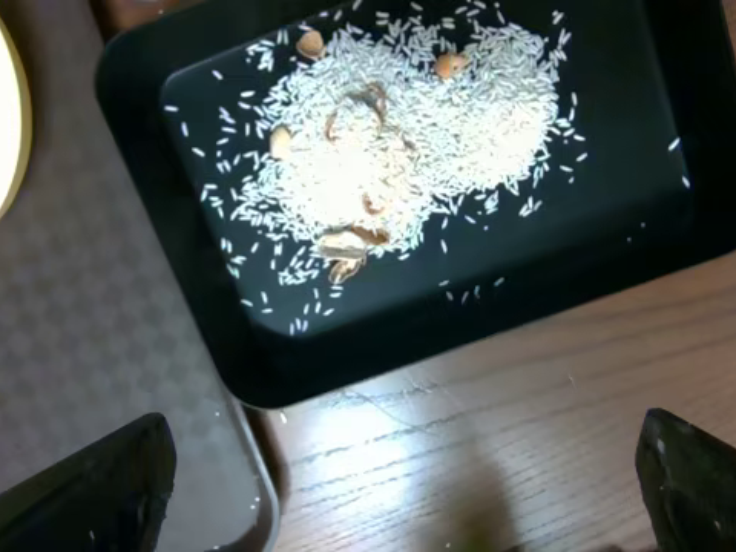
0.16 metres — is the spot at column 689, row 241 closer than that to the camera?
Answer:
no
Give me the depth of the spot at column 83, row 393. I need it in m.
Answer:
0.294 metres
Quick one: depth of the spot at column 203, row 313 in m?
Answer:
0.254 metres
